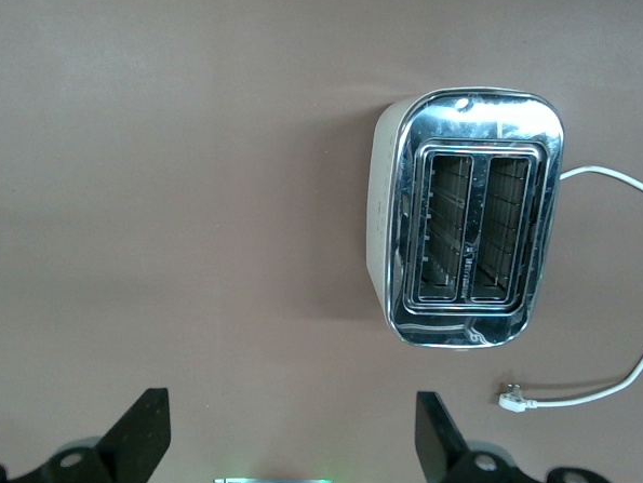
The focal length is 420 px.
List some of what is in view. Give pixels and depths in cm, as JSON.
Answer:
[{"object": "toaster", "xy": [467, 236], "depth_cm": 38.8}]

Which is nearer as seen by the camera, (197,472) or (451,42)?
(451,42)

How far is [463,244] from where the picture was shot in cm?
39.1

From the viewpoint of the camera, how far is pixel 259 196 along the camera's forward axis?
555 millimetres

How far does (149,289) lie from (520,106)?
1.662 ft

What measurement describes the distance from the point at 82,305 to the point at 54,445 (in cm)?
25.6

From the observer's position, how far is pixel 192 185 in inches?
21.63

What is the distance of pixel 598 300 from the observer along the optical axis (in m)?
0.61

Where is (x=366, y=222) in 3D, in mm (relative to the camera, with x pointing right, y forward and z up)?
(59, 541, 25)

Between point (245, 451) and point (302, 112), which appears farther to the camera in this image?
point (245, 451)

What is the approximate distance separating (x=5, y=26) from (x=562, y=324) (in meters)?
0.83

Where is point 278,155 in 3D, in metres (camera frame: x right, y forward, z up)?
(-0.055, 0.541, 0.111)

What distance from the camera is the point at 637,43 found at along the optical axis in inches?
20.20

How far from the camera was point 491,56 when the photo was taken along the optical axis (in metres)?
0.51

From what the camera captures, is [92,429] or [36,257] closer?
[36,257]

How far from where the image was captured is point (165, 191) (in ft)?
1.81

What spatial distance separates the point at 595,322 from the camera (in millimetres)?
616

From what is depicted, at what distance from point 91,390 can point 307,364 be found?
33.2cm
